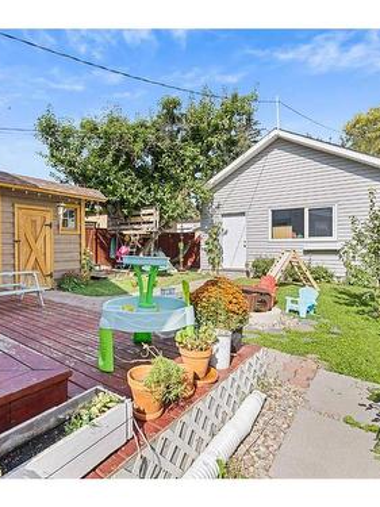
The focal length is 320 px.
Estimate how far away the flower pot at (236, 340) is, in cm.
301.2
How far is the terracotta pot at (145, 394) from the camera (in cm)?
192.9
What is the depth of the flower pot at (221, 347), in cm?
261.1
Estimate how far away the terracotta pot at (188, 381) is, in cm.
216.2
